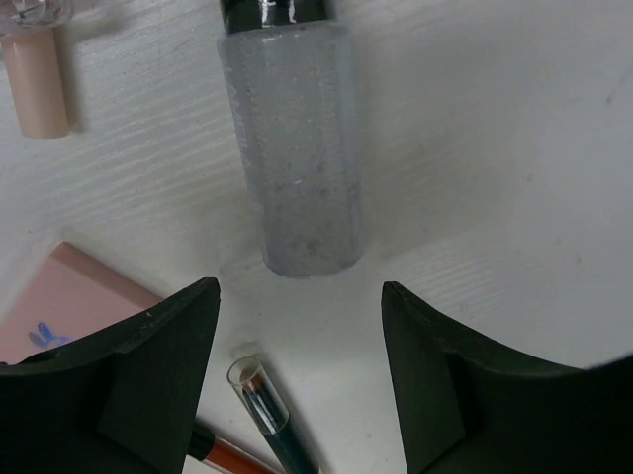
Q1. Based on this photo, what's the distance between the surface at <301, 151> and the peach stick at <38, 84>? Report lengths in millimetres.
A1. Approximately 79mm

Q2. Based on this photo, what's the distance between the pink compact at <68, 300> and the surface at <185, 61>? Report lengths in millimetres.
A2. Approximately 97mm

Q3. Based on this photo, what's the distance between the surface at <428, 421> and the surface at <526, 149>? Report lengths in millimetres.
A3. Approximately 105mm

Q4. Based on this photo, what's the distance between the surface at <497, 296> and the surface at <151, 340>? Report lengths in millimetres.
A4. Approximately 146mm

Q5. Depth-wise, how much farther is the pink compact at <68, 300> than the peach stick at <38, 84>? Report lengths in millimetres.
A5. Approximately 34mm

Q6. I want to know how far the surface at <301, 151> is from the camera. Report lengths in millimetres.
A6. Approximately 105mm

